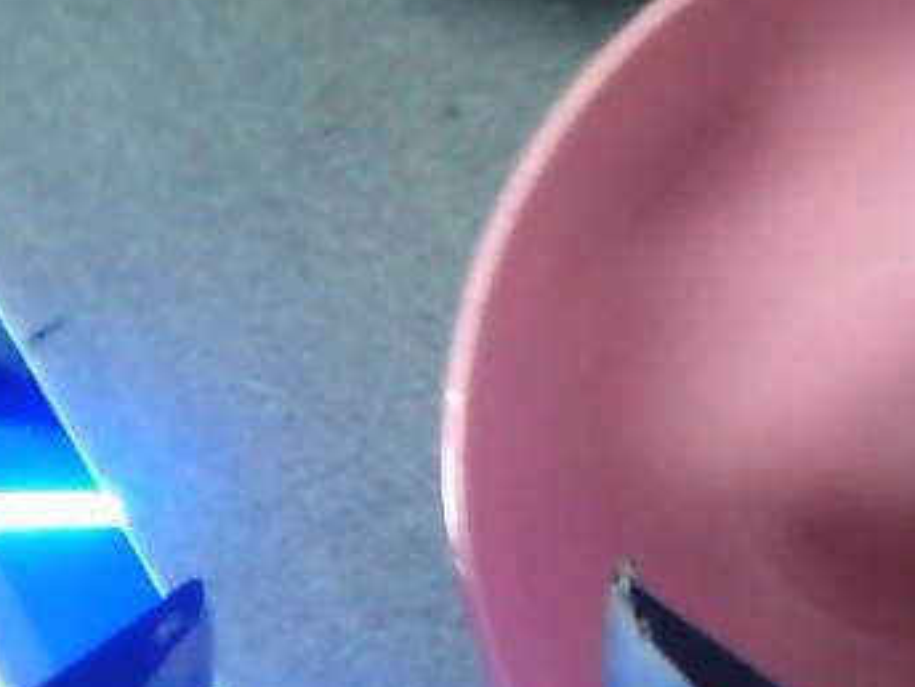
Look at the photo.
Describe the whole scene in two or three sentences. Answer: A pink, round-rimmed dish or bowl fills the right side of the view, partly cut off by the frame. Two gripper tips poke in at the bottom edge, and something glowing bright blue with a white strip is at the lower left. The background is a plain greyish surface with a few dark specks.
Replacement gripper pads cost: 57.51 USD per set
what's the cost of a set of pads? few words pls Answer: 57.51 USD
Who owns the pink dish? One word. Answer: Unknown
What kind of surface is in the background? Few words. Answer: Plain greyish, speckled surface
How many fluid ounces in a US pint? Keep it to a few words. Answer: 16 fluid ounces
Is the gripper currently to the right of the red bowl seen at <895, 355>, so that it must move left? (yes/no) Answer: No.
